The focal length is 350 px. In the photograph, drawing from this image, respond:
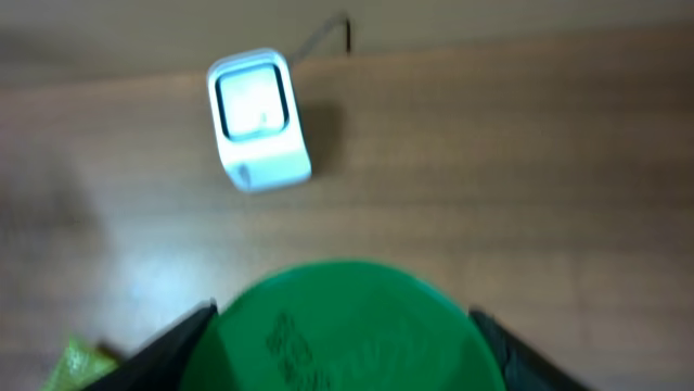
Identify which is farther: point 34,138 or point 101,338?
point 34,138

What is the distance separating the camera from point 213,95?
14.72 inches

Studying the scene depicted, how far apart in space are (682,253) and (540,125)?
0.578 ft

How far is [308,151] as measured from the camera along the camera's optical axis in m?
0.423

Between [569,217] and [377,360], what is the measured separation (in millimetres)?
351

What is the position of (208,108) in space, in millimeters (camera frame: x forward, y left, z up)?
(477, 184, 117)

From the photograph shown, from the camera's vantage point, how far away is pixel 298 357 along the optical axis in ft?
0.232

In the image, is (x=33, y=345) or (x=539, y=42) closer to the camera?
(x=33, y=345)

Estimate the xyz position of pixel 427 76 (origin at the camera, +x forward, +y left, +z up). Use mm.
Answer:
(450, -108, 151)

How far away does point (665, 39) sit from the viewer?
42.7 cm

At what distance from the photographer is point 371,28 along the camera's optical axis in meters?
0.451

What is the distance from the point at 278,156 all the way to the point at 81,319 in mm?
269

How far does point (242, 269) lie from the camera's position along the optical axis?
368mm

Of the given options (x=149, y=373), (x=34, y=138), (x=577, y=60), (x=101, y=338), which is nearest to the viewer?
(x=149, y=373)

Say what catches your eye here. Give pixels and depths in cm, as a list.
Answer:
- green lid [347, 327]: 7.4 cm
- white scanner [258, 117]: 36.6 cm

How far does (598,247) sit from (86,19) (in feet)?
2.099

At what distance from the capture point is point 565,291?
1.039 feet

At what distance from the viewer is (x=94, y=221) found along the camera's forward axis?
1.380 ft
